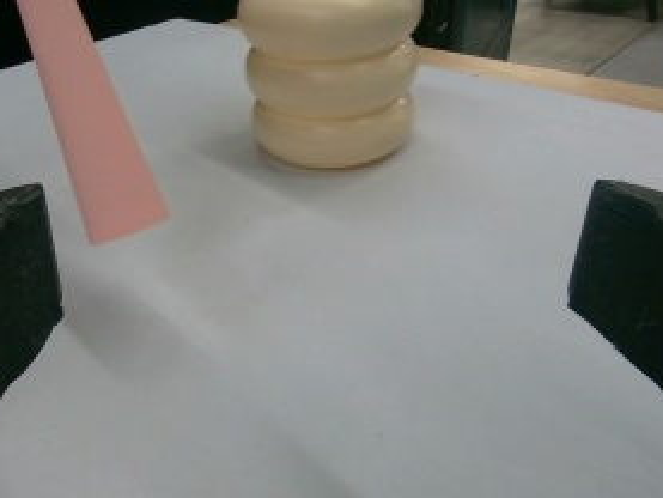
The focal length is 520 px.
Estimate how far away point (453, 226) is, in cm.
25.6
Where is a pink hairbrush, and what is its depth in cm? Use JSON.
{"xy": [120, 202], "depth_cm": 18.7}
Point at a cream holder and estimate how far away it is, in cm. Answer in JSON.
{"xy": [329, 15], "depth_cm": 25.4}
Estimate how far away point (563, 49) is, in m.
2.516
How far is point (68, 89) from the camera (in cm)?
18.1
